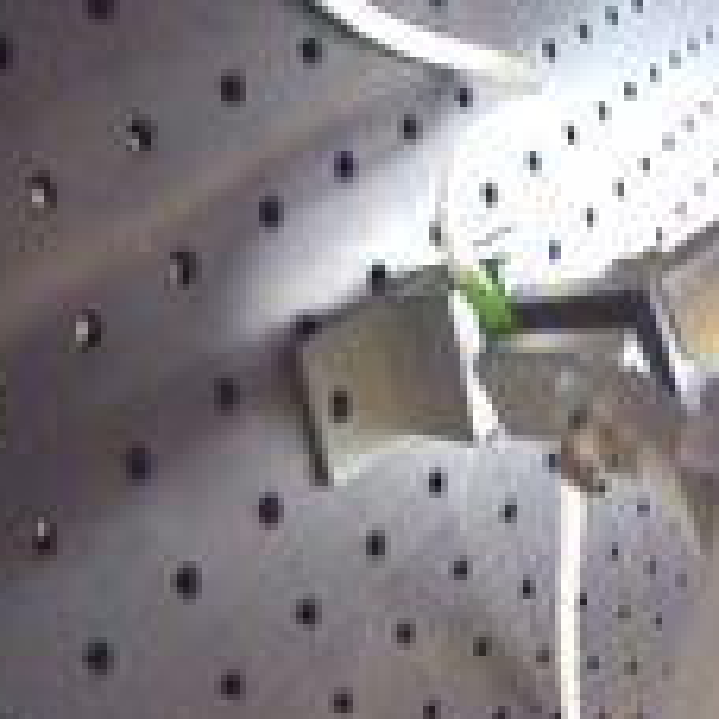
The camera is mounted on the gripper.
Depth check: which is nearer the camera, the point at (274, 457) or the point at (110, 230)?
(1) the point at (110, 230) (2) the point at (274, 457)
1
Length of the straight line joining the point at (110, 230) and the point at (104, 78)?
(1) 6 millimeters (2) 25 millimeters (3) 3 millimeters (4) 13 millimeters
2
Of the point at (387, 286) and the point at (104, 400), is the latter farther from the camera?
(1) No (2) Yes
1
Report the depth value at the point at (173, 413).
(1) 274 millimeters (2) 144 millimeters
2
